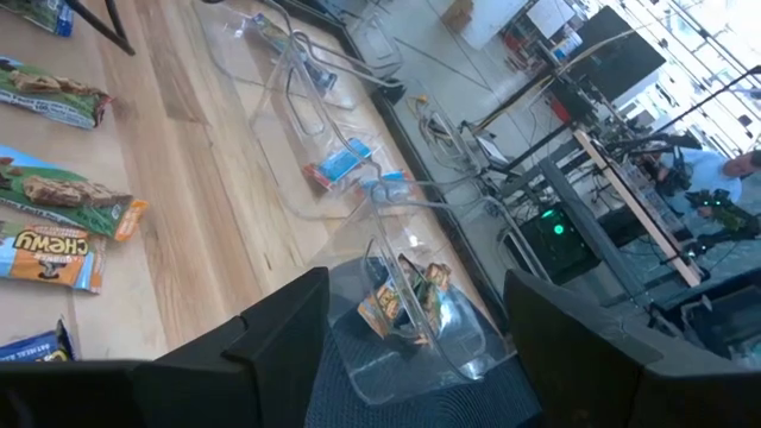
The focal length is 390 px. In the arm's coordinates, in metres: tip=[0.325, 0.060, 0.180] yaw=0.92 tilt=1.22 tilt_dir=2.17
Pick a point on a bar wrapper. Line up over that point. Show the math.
Bar wrapper: at (45, 190)
Where the gripper would land: below the image
Offset right in the image ≈ -0.121 m
Offset up in the image ≈ 0.111 m
Image right, in the arm's axes = (cos(yaw), sin(yaw)) = (cos(0.92), sin(0.92)) = (0.606, 0.796)
Image up, in the arm's axes = (-sin(yaw), cos(yaw)) = (-0.796, 0.606)
Move = offset right · image right + offset up · image up = -0.121 · (0.606, 0.796) + 0.111 · (-0.796, 0.606) = (-0.162, -0.029) m
New position = tip + move = (0.325, 0.060) + (-0.162, -0.029) = (0.163, 0.031) m
Length of the move = √((-0.162)² + (-0.029)²) = 0.165 m
Lined up before the move (within 0.02 m)? 0.165 ≥ 0.02, so no
